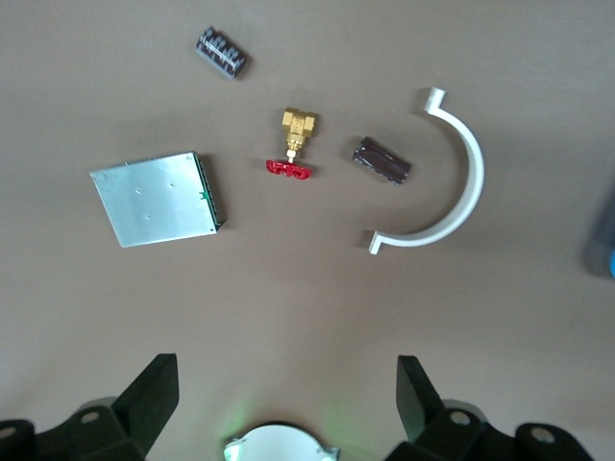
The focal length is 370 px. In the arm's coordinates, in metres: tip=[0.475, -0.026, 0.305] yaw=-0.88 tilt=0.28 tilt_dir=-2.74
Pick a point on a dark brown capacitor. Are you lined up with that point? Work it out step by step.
Dark brown capacitor: at (381, 161)
Going straight down, the gripper lands at: (322, 194)
Offset right in the image ≈ 0.069 m
Offset up in the image ≈ 0.044 m
Image right, in the arm's axes = (cos(yaw), sin(yaw)) = (cos(-0.88), sin(-0.88)) = (0.637, -0.771)
Image up, in the arm's axes = (-sin(yaw), cos(yaw)) = (0.771, 0.637)
Move = offset right × image right + offset up × image up = 0.069 × (0.637, -0.771) + 0.044 × (0.771, 0.637) = (0.078, -0.025) m
New position = tip + move = (0.475, -0.026) + (0.078, -0.025) = (0.553, -0.051) m
Distance to move = √(0.078² + (-0.025)²) = 0.082 m
Lined up (within 0.02 m)? 0.082 ≥ 0.02, so no
